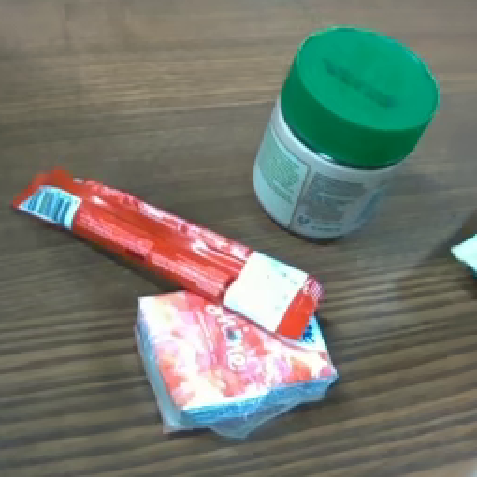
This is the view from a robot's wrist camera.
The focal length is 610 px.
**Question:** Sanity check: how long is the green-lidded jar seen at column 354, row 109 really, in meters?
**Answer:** About 0.100 m.

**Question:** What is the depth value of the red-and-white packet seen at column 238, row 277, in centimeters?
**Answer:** About 25.2 cm.

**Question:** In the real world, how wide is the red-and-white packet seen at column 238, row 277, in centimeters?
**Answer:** About 2.5 cm.

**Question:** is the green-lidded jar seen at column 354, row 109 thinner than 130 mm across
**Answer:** Yes.

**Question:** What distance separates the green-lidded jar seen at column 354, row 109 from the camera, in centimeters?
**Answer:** About 25.1 cm.

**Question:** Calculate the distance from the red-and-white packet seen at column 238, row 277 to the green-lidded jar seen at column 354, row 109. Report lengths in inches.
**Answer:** About 3.3 in.

